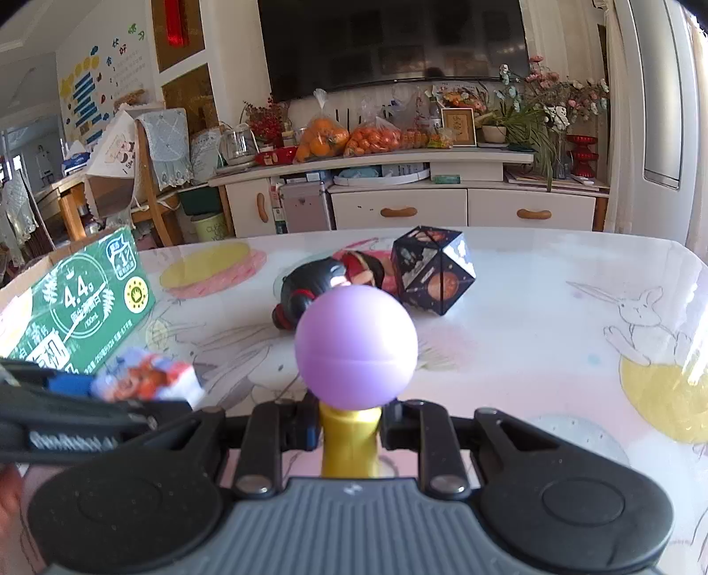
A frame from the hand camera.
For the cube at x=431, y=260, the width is 5.6 cm.
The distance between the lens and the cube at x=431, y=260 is 21.1 cm.
